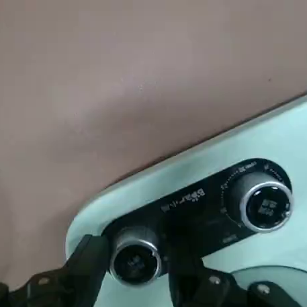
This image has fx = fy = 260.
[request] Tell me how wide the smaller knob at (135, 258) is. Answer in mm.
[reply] roughly 27 millimetres
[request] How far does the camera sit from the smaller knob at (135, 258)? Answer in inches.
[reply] roughly 5.7 inches
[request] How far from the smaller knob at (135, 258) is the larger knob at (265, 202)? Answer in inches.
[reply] roughly 3.1 inches
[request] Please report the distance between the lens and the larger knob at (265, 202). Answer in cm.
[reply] roughly 14.2 centimetres
